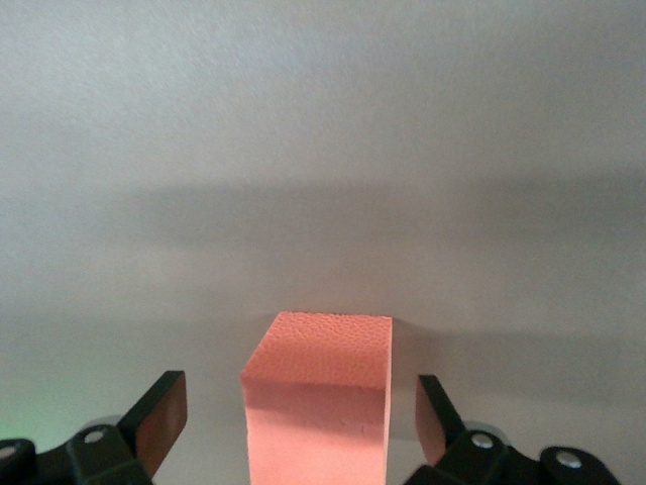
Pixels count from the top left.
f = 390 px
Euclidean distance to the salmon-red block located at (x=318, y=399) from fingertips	14 mm.
